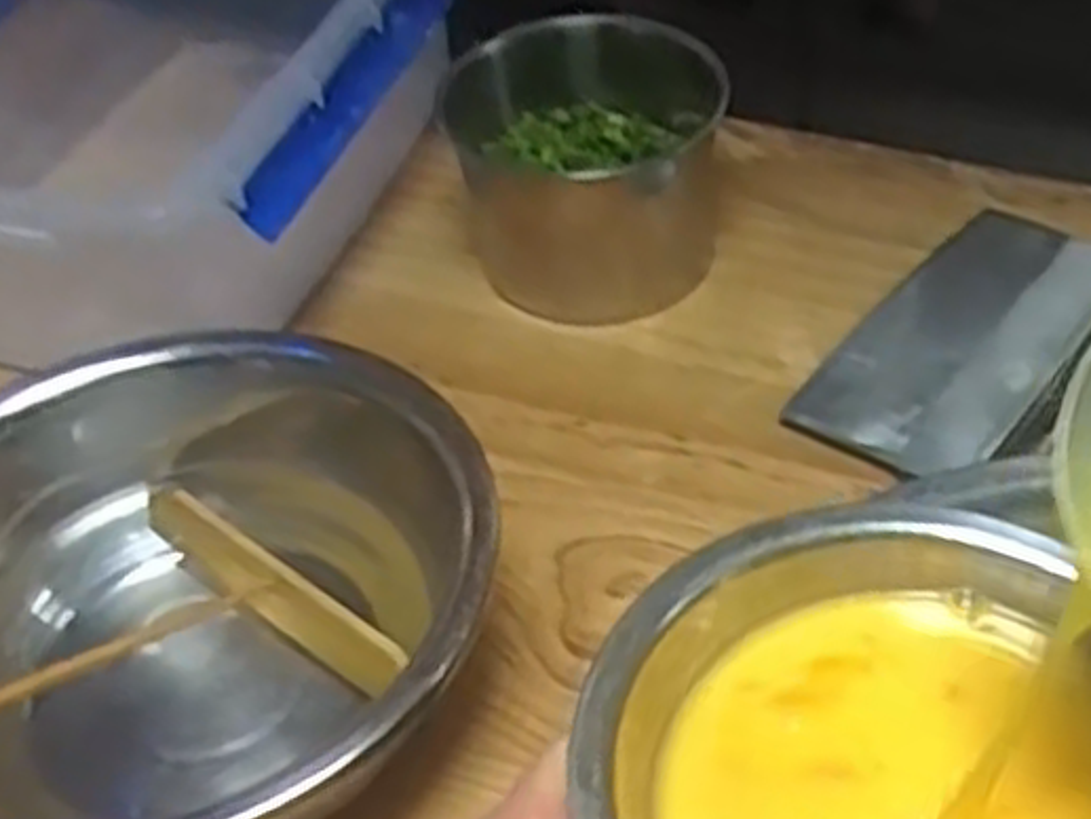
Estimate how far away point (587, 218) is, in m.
0.729
